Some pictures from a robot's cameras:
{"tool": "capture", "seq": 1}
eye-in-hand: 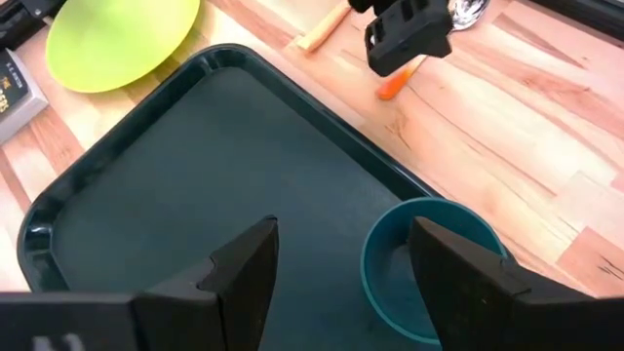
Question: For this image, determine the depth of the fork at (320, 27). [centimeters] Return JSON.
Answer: {"value_cm": 40.2}

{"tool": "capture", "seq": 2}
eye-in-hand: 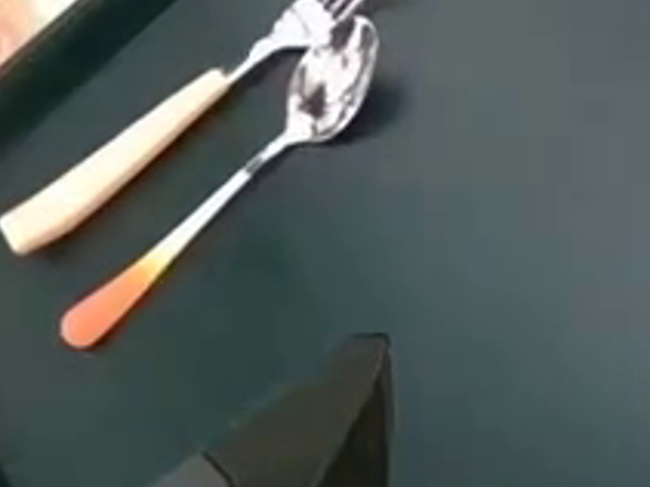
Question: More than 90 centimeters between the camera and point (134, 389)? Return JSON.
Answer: {"value": false}

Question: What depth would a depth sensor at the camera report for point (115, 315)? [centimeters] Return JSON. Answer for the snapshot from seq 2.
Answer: {"value_cm": 41.3}

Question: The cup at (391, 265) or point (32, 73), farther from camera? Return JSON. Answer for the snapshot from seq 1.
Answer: {"value": "point (32, 73)"}

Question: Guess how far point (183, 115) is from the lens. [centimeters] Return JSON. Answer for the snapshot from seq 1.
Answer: {"value_cm": 39.9}

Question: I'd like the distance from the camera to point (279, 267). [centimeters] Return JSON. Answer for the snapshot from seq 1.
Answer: {"value_cm": 31.1}

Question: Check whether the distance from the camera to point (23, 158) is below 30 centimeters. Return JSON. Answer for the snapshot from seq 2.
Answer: {"value": false}

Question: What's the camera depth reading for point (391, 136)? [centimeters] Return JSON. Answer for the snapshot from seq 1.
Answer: {"value_cm": 33.6}

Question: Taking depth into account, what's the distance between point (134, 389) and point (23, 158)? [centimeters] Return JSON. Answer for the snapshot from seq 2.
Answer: {"value_cm": 12.4}

